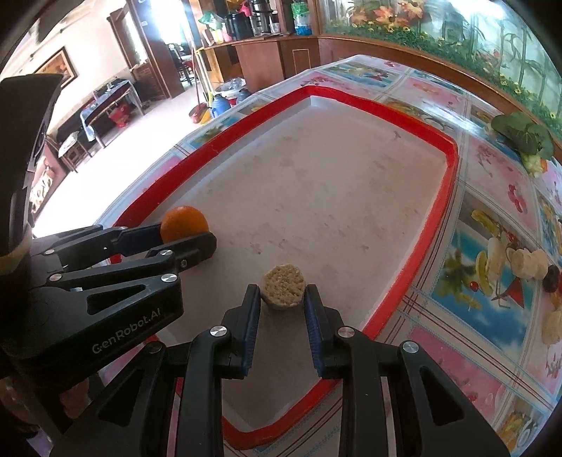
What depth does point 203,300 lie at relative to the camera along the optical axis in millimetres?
137

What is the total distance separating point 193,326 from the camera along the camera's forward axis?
0.128 meters

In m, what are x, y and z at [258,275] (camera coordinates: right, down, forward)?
(-0.014, 0.027, 0.141)

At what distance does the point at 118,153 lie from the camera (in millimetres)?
2031

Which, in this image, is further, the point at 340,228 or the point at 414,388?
the point at 340,228

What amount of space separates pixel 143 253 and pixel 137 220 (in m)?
0.037

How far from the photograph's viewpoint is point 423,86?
0.907 feet

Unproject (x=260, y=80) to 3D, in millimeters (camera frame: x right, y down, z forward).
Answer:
(-132, -1110, 1264)

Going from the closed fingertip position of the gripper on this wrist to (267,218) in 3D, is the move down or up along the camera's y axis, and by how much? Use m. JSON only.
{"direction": "up", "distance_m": 0.049}

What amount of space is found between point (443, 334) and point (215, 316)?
0.504ft

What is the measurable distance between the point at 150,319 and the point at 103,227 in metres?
0.203

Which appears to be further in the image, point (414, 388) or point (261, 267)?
point (261, 267)

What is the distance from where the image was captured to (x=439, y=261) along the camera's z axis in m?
0.127

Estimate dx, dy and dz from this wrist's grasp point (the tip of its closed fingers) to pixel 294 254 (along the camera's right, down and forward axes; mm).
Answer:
(9, -23, 16)

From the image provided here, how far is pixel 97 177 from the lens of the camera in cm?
187.5

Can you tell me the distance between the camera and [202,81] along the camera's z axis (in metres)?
1.553

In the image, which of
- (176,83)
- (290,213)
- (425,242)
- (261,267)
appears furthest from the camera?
(176,83)

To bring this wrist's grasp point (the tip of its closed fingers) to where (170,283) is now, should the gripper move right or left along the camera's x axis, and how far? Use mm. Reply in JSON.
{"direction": "left", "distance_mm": 44}

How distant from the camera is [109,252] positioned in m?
0.114

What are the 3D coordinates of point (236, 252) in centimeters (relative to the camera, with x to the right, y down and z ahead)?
(-3.1, 1.3, 15.2)

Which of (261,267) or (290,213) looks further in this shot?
(290,213)

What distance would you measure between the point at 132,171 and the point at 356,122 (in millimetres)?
2170

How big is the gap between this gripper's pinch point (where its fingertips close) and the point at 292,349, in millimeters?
35

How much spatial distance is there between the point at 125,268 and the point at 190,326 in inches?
2.71

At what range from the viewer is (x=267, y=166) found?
194mm

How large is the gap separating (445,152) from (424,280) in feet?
0.463

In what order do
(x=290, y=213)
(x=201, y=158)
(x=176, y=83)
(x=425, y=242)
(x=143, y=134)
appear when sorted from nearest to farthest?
(x=425, y=242) < (x=290, y=213) < (x=201, y=158) < (x=143, y=134) < (x=176, y=83)
